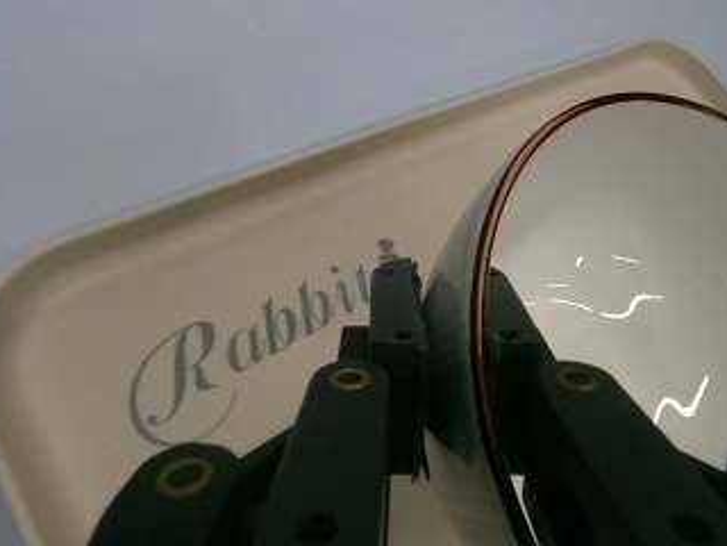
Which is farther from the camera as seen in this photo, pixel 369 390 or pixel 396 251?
pixel 396 251

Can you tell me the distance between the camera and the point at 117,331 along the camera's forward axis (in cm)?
14.8

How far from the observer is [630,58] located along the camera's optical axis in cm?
27.6

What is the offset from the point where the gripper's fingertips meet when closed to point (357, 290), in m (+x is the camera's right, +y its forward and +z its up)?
(-0.016, 0.062, 0.002)

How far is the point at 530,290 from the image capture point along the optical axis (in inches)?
5.23

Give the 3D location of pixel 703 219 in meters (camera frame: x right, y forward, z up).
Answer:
(0.074, 0.103, 0.012)

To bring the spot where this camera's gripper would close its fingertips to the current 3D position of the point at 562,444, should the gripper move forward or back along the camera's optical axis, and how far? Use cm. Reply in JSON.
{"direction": "back", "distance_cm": 5.4}

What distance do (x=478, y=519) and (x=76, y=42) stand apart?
0.684 ft

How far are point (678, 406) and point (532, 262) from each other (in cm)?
5.2

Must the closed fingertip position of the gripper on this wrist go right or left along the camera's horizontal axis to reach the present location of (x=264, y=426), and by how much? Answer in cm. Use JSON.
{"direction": "left", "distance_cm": 4.4}

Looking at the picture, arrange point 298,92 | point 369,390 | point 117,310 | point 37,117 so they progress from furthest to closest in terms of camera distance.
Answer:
point 298,92
point 37,117
point 117,310
point 369,390

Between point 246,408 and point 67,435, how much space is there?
0.153 feet

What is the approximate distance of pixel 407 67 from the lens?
230 mm

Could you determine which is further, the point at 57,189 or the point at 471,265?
the point at 57,189

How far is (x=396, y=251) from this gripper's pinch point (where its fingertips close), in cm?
7.3

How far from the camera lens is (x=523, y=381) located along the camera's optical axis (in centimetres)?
7.1

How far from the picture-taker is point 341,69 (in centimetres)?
21.8

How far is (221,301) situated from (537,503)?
11.8 centimetres

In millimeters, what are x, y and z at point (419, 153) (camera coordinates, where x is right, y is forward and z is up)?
(24, 208, 50)

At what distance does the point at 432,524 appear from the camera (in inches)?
5.89

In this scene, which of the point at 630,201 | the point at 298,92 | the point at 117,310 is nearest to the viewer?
the point at 630,201

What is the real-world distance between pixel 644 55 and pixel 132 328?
1.004 feet

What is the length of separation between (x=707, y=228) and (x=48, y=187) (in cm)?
18.6

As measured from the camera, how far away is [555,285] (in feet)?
0.43

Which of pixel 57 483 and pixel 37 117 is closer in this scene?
pixel 57 483

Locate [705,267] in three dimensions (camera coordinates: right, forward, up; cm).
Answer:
(7.8, 10.9, 0.1)

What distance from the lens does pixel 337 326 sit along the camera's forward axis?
0.17 metres
